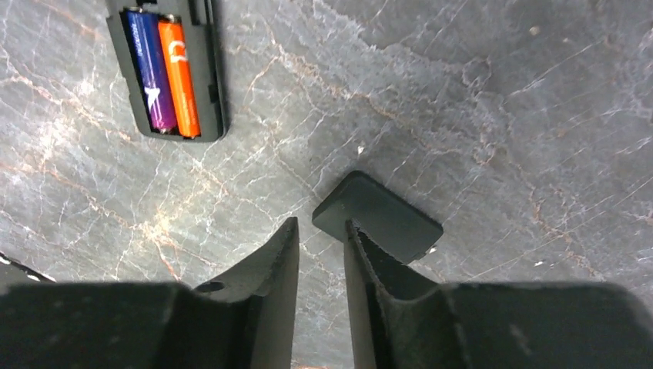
Operator: Estimate the camera's range to the point at column 321, row 19. Answer in a sentence.
Robot: The photo places the point at column 321, row 19 at a depth of 11.8cm.
Operator: Measure the straight-line distance from the point at column 514, row 161 to the point at column 57, row 314. Answer in a sentence.
Robot: The point at column 514, row 161 and the point at column 57, row 314 are 15.6cm apart.
Operator: How far away from the viewer does the point at column 227, row 258 sit? Answer in a sentence.
Robot: From the viewpoint of this photo, the point at column 227, row 258 is 19.4cm away.
Operator: How distant is the point at column 573, row 260 from the point at column 380, row 188? Answer in a sentence.
Robot: Measured point to point, the point at column 380, row 188 and the point at column 573, row 260 are 11.3cm apart.
Operator: Let me know the depth of the point at column 57, row 314. Answer in a sentence.
Robot: The camera sees the point at column 57, row 314 at a depth of 3.2cm.
Operator: From where the camera sits, does the point at column 338, row 84 lie nearer than the point at column 380, row 188? (yes/no)
Robot: Yes
Operator: What distance separates the point at column 573, row 260 from the camera? Answer in a sentence.
Robot: The camera sees the point at column 573, row 260 at a depth of 17.3cm.
